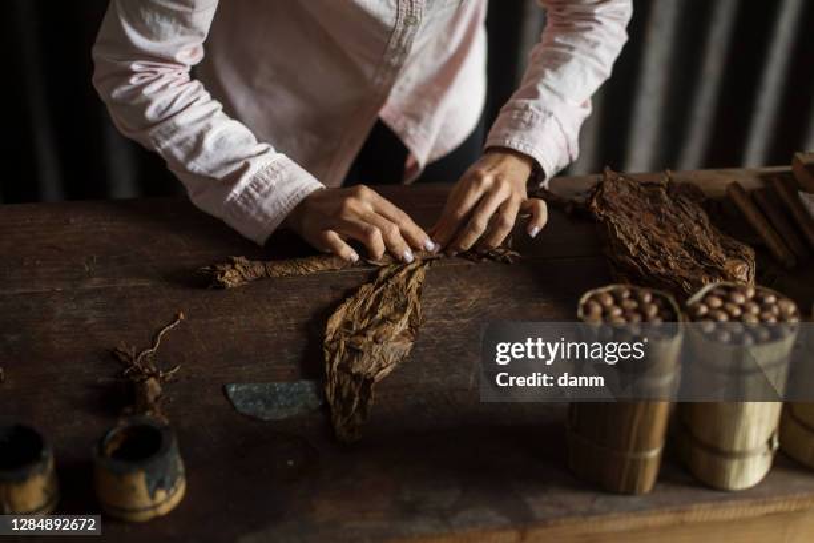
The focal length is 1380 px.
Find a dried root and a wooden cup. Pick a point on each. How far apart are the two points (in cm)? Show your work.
Dried root: at (146, 374), depth ≈ 147.1 cm
Wooden cup: at (138, 470), depth ≈ 127.1 cm
Offset in the image plane ≈ 7.9 cm
Depth offset = 147.1 - 127.1 = 20.0 cm
Total distance = sqrt(offset in the image plane^2 + depth offset^2) = sqrt(7.9^2 + 20.0^2) = 21.5 cm
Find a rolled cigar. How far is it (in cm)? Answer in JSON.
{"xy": [761, 225], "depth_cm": 173.3}
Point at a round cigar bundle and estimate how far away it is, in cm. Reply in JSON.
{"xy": [625, 423], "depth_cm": 132.3}
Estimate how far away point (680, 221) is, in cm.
173.9
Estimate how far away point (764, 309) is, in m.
1.349
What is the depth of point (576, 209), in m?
1.821
